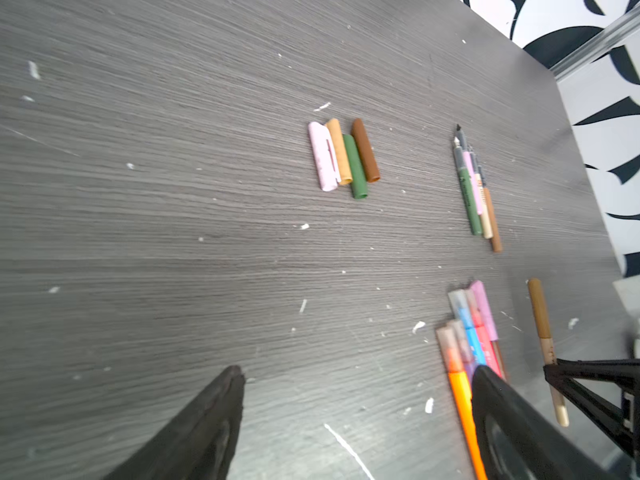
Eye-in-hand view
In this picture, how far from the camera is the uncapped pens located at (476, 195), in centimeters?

31.3

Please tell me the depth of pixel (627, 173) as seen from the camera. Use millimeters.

519

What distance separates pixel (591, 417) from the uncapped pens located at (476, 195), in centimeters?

23.0

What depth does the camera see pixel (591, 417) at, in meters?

0.216

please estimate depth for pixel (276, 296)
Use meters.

0.199

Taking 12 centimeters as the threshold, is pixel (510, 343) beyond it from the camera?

Yes

